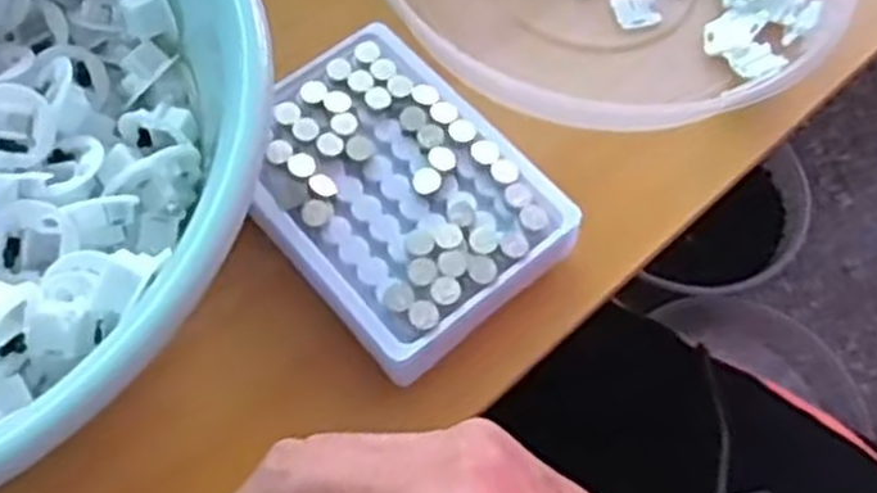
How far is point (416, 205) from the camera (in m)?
0.407
